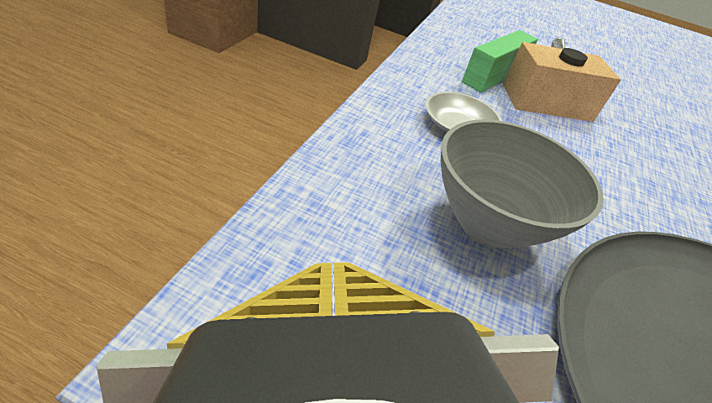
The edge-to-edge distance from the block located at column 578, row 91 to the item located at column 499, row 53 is 0.4 centimeters.
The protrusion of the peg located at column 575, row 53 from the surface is 0.8 centimeters.
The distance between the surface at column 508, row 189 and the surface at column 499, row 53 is 22.2 centimeters.
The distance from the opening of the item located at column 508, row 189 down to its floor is 6.4 centimeters.
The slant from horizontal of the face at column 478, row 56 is 90°.
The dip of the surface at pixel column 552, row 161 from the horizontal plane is 69°.
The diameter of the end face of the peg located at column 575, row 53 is 3.0 centimeters.
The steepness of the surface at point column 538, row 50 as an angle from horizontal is 0°.
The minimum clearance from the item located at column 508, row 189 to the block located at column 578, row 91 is 16.2 centimeters.
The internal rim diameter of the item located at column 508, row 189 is 11.4 centimeters.
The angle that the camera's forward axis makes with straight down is 47°.
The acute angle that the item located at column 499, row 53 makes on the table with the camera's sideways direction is 47°.
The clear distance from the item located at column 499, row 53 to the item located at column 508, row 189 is 17.7 centimeters.
